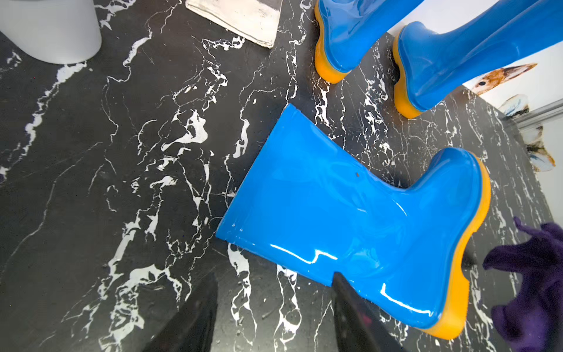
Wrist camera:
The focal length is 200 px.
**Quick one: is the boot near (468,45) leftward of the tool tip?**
No

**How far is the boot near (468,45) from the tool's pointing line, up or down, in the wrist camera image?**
114 mm up

